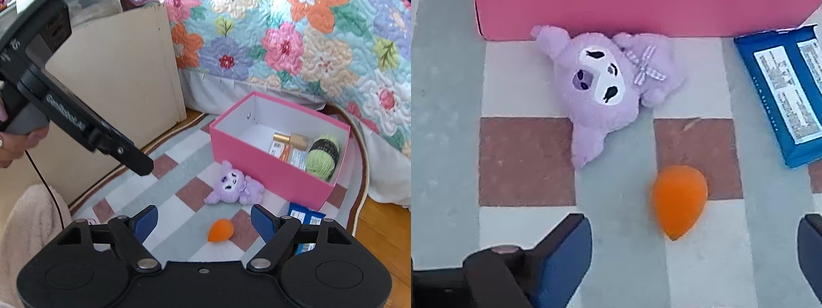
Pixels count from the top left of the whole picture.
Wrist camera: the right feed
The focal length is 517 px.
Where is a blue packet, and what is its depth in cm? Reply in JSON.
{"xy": [800, 91], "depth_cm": 44.4}
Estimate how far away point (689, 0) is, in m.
0.394
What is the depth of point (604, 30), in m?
0.416
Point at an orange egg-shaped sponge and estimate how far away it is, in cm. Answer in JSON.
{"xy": [678, 201], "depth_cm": 36.1}
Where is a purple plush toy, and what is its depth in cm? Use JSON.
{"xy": [607, 82], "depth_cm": 37.4}
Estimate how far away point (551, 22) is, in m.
0.387
